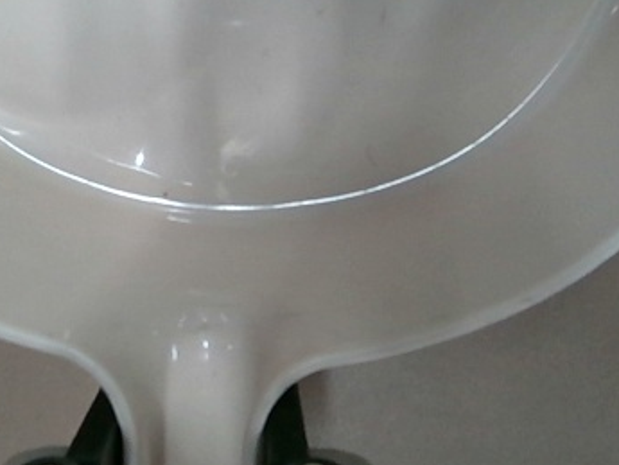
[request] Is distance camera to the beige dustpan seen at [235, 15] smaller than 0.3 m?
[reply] yes
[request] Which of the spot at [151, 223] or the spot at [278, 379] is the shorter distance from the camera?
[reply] spot at [278, 379]
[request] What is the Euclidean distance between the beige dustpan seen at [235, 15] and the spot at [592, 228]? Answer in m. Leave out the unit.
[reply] 0.097
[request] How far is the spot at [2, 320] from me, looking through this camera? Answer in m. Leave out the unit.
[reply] 0.139
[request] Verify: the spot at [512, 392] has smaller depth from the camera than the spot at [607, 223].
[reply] no
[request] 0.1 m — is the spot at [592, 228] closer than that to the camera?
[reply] no
